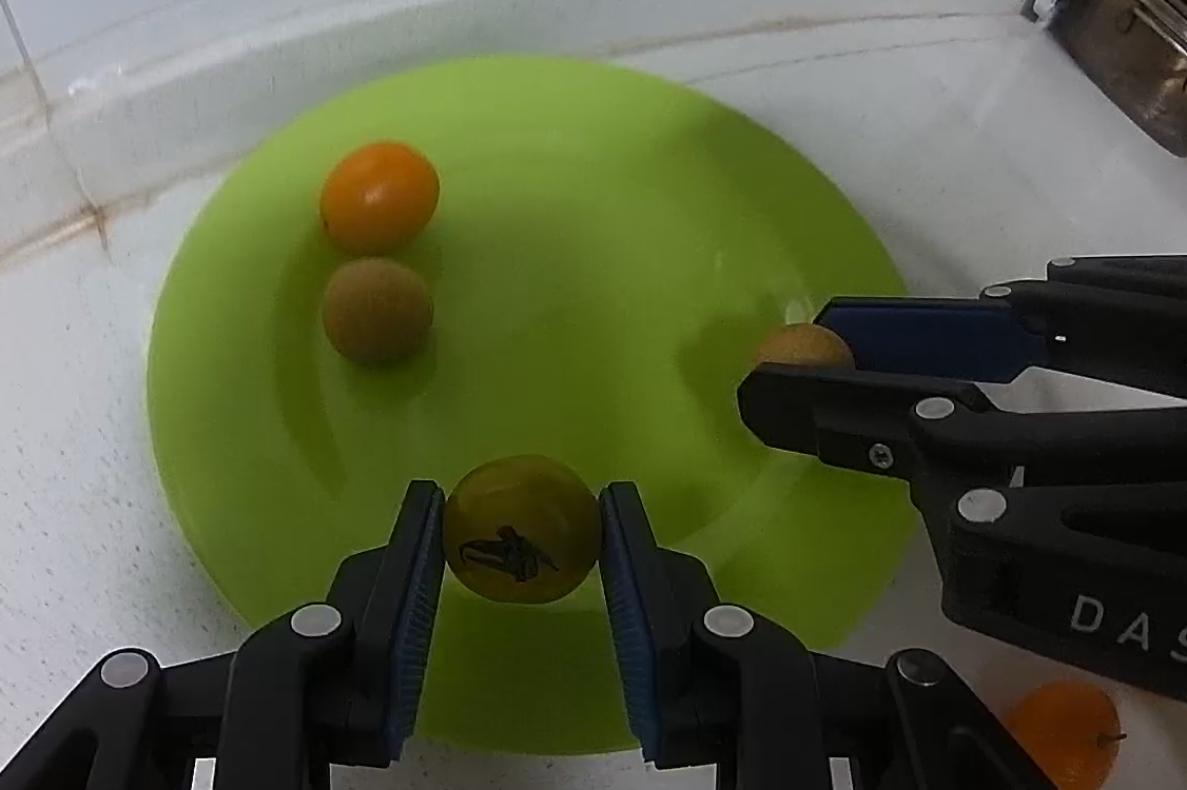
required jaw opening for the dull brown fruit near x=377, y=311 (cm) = 2.9
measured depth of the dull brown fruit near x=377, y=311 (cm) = 15.6
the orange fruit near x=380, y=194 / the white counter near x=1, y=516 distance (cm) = 14.9
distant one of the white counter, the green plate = green plate
